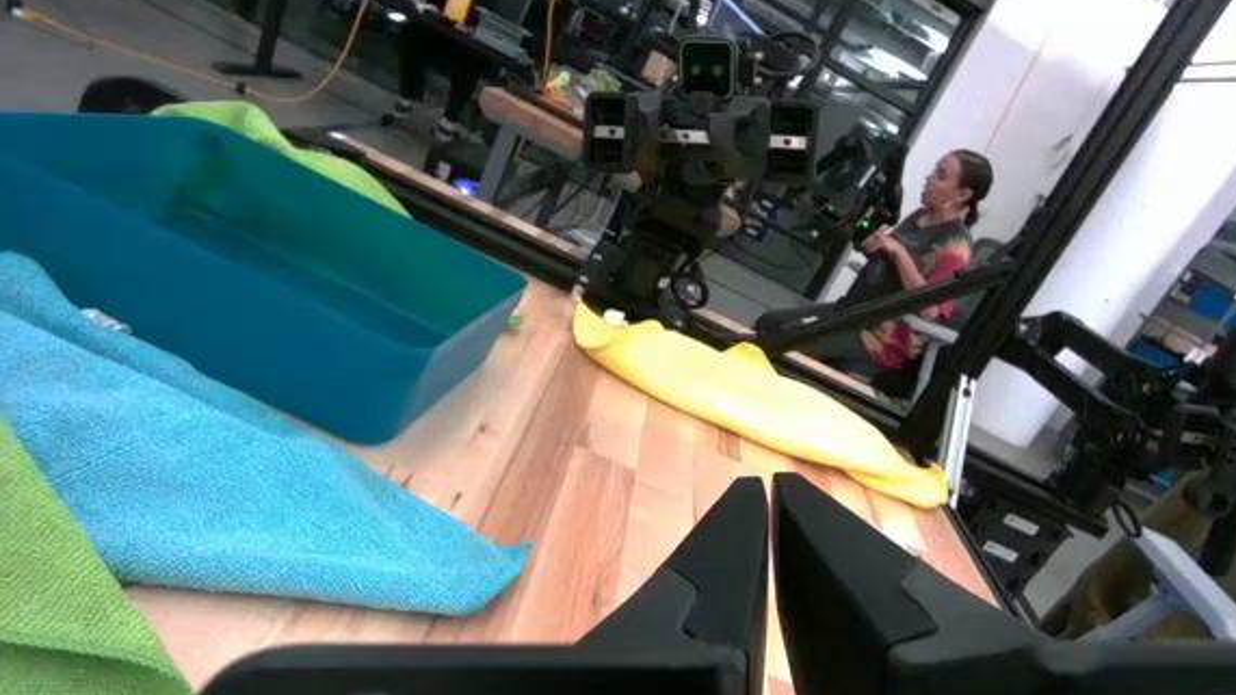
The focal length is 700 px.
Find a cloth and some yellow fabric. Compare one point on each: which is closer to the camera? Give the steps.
Cloth: at (224, 505), depth ≈ 27.5 cm
Yellow fabric: at (724, 386), depth ≈ 62.6 cm
Depths: 27.5 < 62.6
Closer to the camera: cloth
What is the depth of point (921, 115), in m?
4.13
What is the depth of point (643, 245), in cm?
71.7
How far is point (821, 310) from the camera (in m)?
0.78
